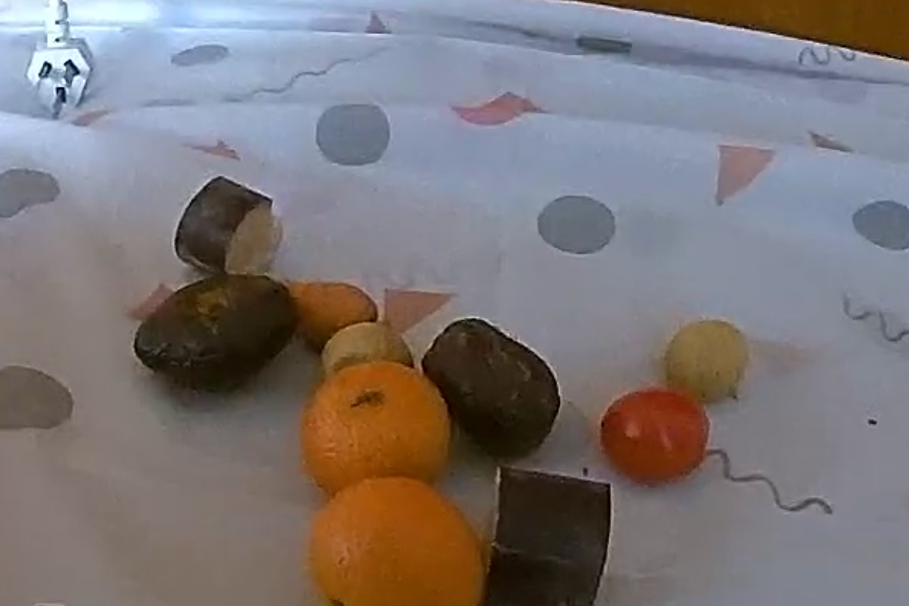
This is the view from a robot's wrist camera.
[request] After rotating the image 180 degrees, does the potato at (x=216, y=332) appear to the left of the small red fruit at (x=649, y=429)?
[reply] No.
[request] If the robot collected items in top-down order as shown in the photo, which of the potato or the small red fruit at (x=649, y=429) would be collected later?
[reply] The small red fruit.
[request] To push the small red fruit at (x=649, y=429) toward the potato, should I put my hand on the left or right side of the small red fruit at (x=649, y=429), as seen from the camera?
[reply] Right.
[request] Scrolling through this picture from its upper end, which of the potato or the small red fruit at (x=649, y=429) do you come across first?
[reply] The potato.
